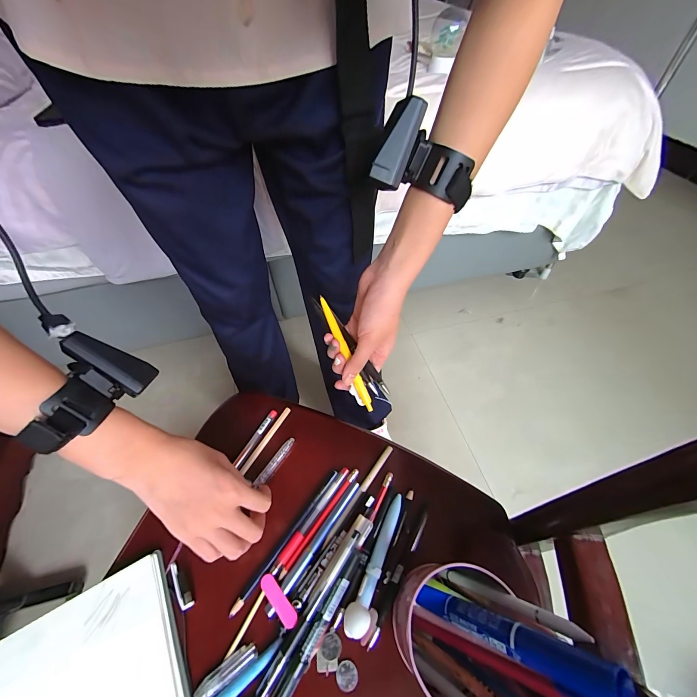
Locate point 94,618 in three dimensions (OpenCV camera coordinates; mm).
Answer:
(-232, 246, 271)

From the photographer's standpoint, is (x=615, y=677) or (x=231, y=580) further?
(x=231, y=580)

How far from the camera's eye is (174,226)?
355 millimetres

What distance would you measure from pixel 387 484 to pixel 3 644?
0.372 meters

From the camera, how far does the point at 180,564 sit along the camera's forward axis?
0.303m

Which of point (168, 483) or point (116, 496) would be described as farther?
point (116, 496)

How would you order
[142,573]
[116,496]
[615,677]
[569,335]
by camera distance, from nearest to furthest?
1. [615,677]
2. [142,573]
3. [116,496]
4. [569,335]

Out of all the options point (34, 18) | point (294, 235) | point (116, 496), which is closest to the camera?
point (34, 18)

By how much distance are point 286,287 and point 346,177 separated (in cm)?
51.7

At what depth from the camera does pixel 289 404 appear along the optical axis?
0.407 metres

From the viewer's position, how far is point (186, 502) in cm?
25.6

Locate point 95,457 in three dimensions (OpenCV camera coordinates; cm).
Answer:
(-19.2, 8.3, 22.8)

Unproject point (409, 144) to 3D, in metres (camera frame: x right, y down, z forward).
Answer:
(0.051, -0.174, 0.264)

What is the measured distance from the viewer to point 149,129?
30.0 cm

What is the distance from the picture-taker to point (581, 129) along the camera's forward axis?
2.241ft

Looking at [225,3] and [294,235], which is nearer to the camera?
[225,3]

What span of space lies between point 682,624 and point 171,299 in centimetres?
149.0

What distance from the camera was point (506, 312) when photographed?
1033 mm

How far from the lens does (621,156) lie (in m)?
0.695

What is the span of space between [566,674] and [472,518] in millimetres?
175

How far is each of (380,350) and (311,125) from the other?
0.802 ft

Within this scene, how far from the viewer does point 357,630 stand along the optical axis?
0.854ft

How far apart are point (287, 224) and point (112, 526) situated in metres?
0.811
